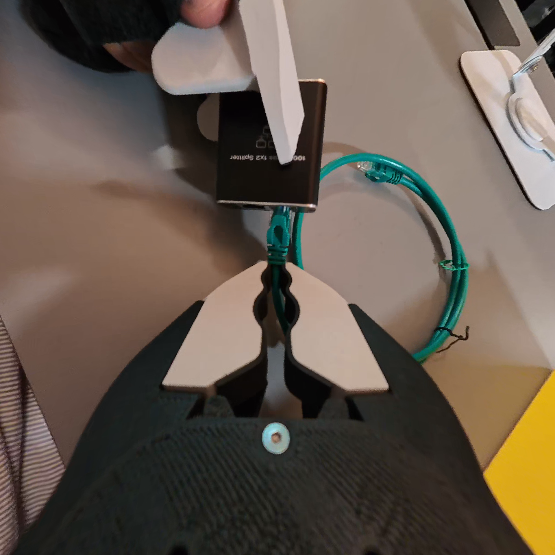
the plug @ (278, 232) observed depth (cm) = 12.6
the point at (54, 22) distance to camera (cm) = 12.1
distance from camera to the table @ (90, 240) (cm) = 12.4
the point at (158, 35) distance from lens (cm) = 10.0
nearest to cam (the point at (153, 85)|the point at (102, 276)) = point at (102, 276)
the point at (499, 466) z-depth (cm) = 18.0
